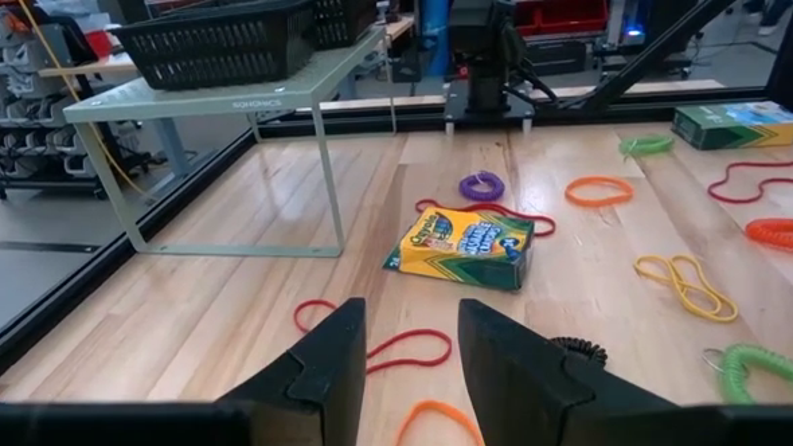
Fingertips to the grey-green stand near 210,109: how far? My estimate: 11.9 in.
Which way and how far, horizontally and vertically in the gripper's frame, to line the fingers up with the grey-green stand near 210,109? It's 5.6 in left and 1.6 in up.
